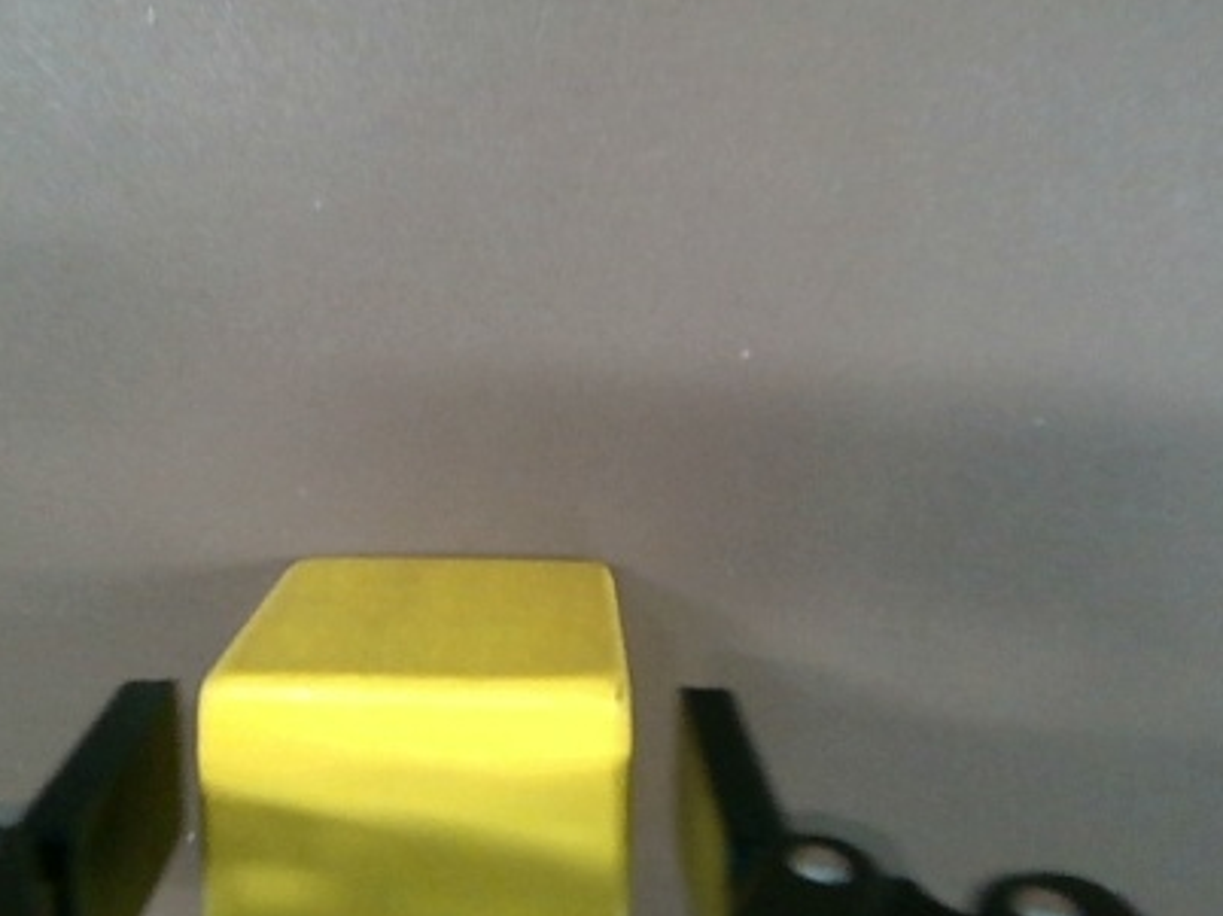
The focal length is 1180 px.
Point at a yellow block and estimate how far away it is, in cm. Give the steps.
Position in the image: (415, 719)
Edges: (205, 798), (628, 798)
Size in pixels = 628 - 205 = 423 px
Real size ≈ 4.8 cm
Distance from the camera = focal length × real size / size in pixels = 1180 × 4.8 / 423 = 13.4 cm
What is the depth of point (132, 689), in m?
0.150
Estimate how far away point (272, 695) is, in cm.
13.3
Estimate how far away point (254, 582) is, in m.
0.184
